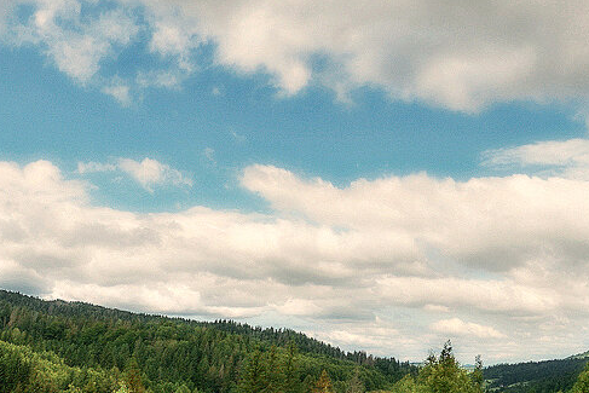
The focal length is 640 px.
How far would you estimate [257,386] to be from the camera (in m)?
84.3

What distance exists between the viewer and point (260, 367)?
85.2 metres

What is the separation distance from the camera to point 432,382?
47987 mm

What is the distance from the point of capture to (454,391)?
154 feet

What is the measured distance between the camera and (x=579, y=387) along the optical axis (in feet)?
149

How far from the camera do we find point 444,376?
4733cm
